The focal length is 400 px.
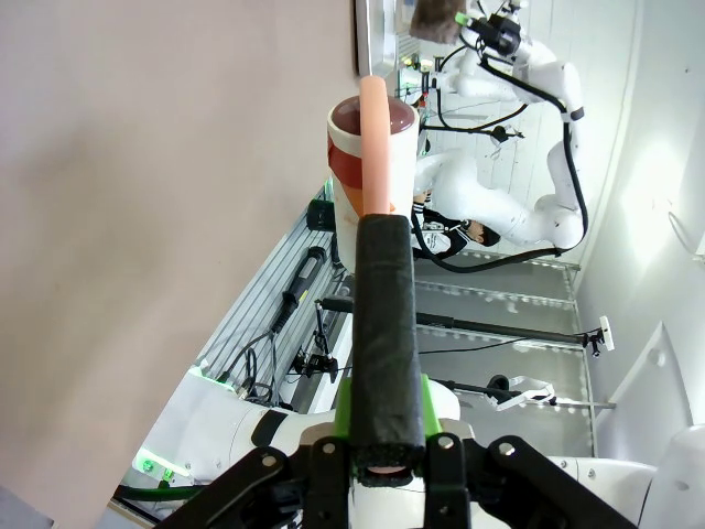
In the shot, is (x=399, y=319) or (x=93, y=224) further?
(x=93, y=224)

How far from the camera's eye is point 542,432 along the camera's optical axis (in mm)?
2788

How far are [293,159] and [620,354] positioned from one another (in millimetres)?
3336

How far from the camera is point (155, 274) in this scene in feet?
0.94

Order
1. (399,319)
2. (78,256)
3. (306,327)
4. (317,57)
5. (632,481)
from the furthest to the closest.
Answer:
(306,327) > (317,57) > (632,481) > (78,256) > (399,319)

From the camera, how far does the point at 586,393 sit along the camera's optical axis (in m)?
2.93

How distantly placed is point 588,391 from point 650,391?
0.79 meters

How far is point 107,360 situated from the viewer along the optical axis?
9.51 inches

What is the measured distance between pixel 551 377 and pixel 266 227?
338.9 centimetres

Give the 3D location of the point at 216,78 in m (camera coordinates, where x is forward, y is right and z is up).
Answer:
(0.313, -0.120, 0.171)

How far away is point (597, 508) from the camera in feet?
0.22

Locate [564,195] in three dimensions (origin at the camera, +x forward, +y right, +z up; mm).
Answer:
(901, 539, 190)

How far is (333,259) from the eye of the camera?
122.3 cm

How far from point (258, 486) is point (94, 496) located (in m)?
0.24

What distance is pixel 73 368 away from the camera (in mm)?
210

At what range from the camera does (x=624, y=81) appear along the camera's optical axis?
2798 mm

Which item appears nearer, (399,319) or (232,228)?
(399,319)
